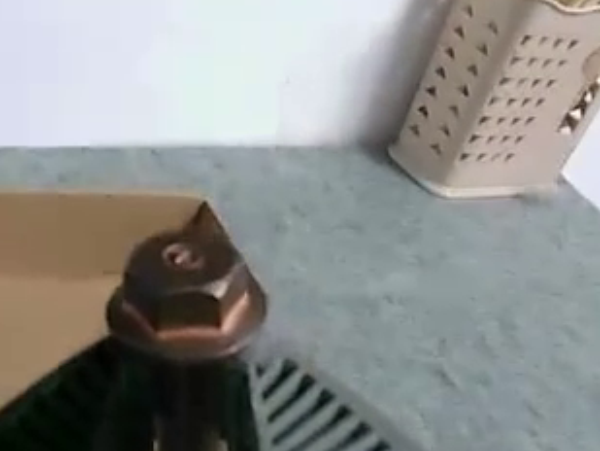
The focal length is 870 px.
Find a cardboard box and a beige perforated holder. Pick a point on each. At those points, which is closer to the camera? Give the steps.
Cardboard box: pixel (4, 277), depth ≈ 42.8 cm
Beige perforated holder: pixel (521, 72), depth ≈ 61.4 cm
Compare the depths: 42.8 < 61.4
Closer: cardboard box
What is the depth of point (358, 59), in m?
0.636
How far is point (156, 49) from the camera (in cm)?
54.5
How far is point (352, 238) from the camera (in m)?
0.568
